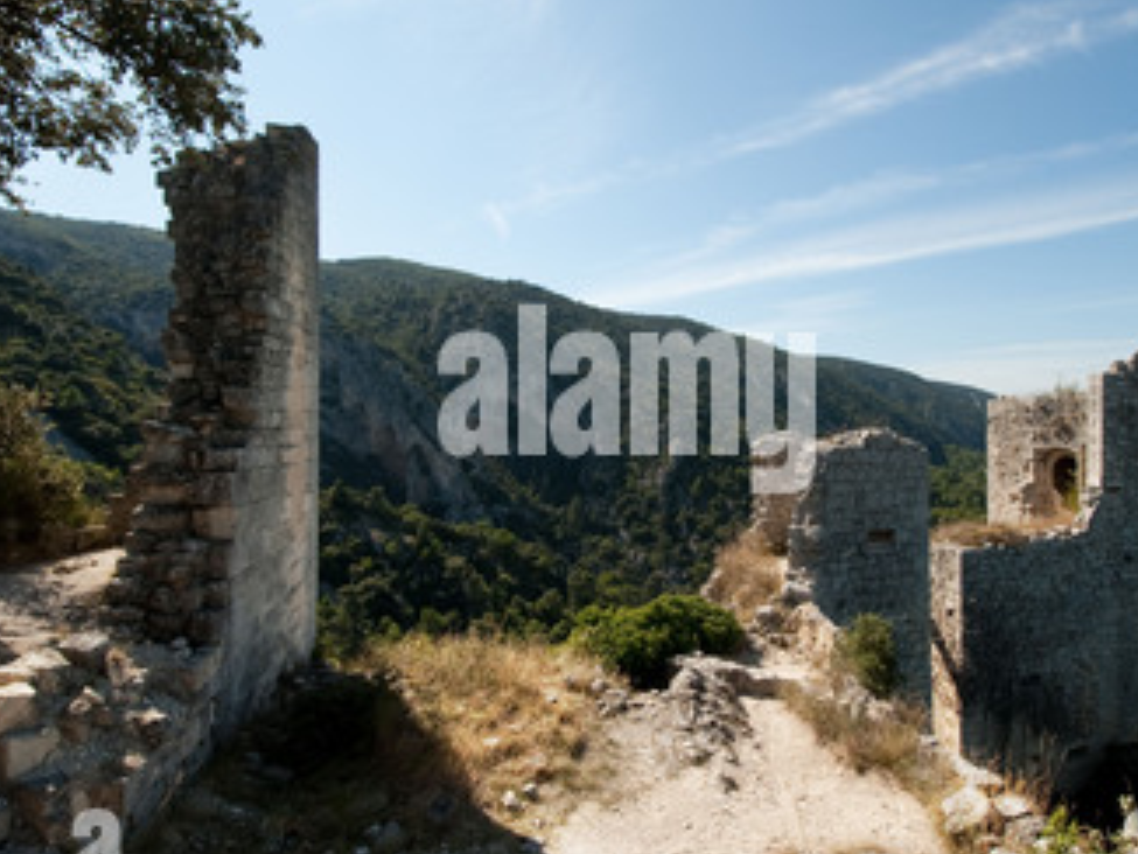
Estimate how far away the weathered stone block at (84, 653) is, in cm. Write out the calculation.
Edges: (58, 650), (110, 650)
Actual size ≈ 30.6 cm
Size in pixels = 110 − 58 = 52 px
Focal length ≈ 740 px
Distance = focal length × actual size / size in pixels = 740 × 30.6 / 52 = 435.5 cm
